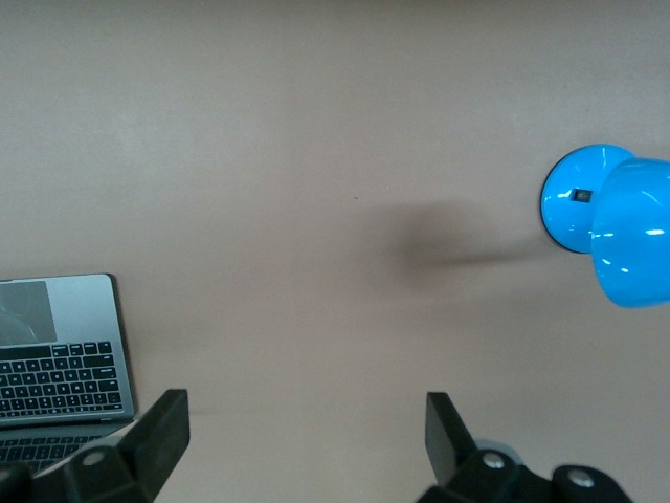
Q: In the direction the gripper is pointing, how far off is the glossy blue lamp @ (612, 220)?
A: It's 0.135 meters.
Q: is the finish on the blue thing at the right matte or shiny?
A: shiny
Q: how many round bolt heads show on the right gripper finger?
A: two
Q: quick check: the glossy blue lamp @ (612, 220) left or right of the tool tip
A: Confirmed: right.
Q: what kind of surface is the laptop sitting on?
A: It's on a plain, light beige-grey flat surface.
